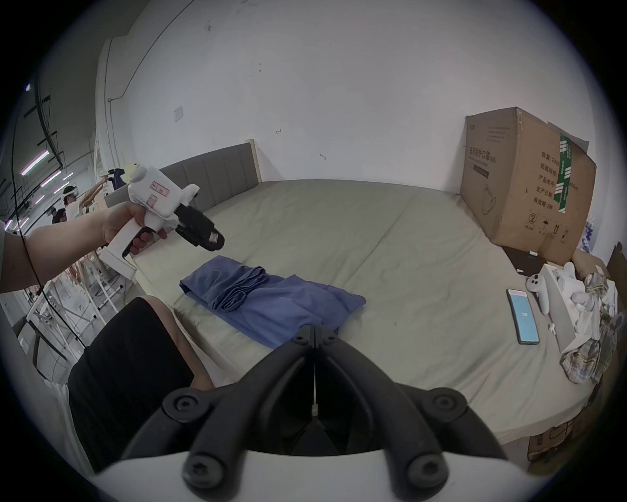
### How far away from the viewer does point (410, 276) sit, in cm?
Approximately 40.7 cm

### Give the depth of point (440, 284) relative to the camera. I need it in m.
Approximately 0.371 m

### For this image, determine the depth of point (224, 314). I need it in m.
Approximately 0.349 m

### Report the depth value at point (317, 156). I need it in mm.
Approximately 1196 mm

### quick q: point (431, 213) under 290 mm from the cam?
No

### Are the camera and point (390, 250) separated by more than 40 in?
No

